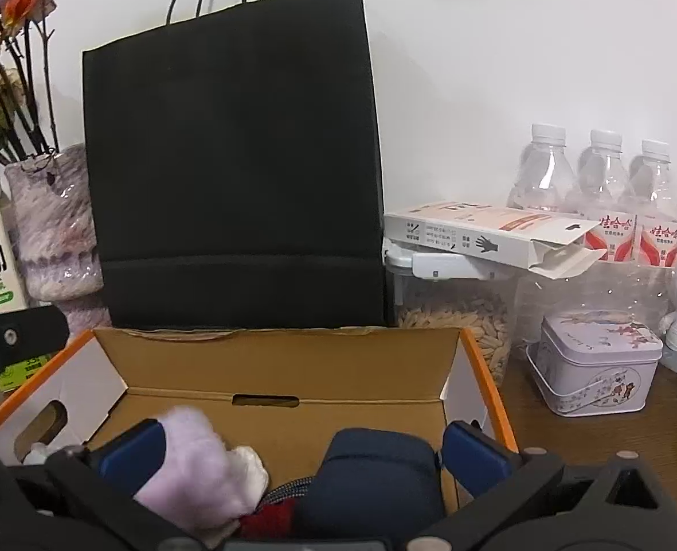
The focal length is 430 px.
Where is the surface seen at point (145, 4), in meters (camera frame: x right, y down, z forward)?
(-0.198, -0.301, 0.361)

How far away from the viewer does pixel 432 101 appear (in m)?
0.367

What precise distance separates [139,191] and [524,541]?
1.138 feet

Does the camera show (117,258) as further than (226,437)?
Yes

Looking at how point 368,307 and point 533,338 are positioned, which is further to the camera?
point 533,338

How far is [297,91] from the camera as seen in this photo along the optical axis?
0.273 meters

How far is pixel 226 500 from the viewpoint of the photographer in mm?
204

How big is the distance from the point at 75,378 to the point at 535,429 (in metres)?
0.374

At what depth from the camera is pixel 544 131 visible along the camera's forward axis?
332mm

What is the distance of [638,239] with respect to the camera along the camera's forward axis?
12.88 inches

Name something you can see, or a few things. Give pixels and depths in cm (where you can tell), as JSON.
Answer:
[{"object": "black paper bag", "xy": [236, 179], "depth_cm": 30.4}, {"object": "open cardboard box", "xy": [282, 368], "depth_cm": 33.3}, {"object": "white carton", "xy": [488, 236], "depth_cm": 27.6}, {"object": "navy pouch", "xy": [374, 477]}, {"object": "tin", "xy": [597, 368], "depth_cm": 28.2}]

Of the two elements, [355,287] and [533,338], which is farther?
[533,338]

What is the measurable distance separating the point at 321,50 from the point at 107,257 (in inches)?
9.89

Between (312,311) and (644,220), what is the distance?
1.053ft

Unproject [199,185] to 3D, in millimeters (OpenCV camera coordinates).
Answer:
(-105, -70, 311)

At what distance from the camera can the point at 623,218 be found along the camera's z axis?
327 millimetres

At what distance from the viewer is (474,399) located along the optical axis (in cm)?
25.4

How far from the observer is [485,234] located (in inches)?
10.91
